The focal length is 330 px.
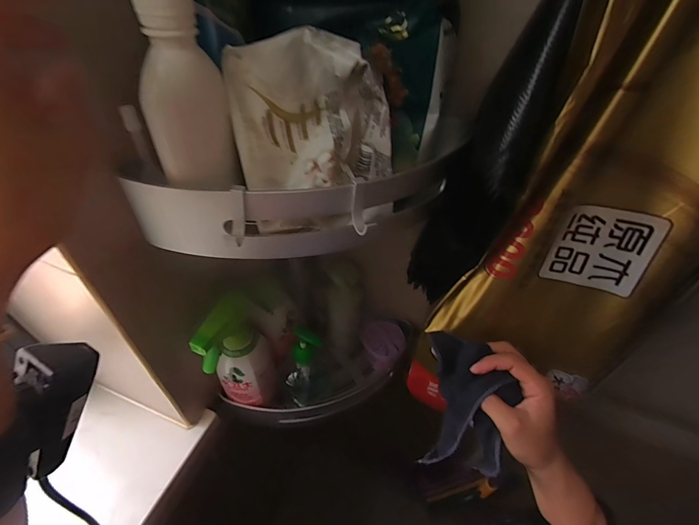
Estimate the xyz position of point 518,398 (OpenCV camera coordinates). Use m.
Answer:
(0.163, 0.131, 0.323)

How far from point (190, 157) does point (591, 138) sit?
11.51 inches

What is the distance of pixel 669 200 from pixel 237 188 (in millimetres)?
320

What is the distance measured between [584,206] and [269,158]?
261 millimetres

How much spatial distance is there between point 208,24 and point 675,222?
1.237 feet

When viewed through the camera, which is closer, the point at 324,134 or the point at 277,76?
the point at 277,76

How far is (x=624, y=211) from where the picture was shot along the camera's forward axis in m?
0.276

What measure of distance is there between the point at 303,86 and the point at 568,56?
0.183 m

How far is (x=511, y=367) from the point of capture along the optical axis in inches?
12.57

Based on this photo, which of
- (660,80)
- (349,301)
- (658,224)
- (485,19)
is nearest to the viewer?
(660,80)

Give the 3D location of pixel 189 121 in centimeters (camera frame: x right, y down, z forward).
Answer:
(-10.5, -9.3, 21.9)

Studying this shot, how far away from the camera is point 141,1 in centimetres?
18.2

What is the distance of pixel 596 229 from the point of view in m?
0.290

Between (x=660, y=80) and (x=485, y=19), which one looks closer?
(x=660, y=80)

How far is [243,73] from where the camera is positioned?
22.6cm

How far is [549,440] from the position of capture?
29.9cm

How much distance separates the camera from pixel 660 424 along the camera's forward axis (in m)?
0.518

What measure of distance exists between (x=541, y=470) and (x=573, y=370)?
0.115 meters

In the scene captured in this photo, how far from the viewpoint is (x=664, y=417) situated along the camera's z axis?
51.0 centimetres

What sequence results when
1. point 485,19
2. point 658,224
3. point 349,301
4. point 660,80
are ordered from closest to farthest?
point 660,80, point 658,224, point 485,19, point 349,301

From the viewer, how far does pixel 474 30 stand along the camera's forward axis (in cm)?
30.5

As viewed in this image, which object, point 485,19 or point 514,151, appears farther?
point 485,19

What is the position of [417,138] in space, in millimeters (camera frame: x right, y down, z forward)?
(57, -104, 282)
